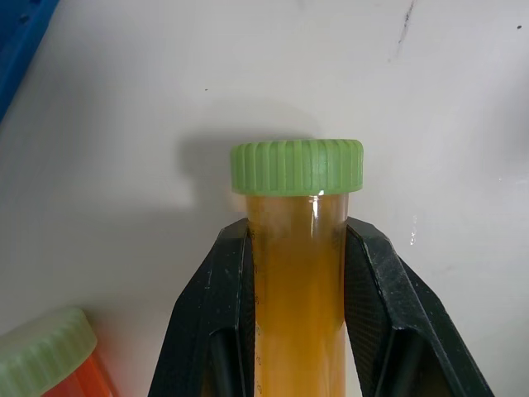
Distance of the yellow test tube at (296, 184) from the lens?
around 76 mm
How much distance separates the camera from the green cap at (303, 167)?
around 76 mm
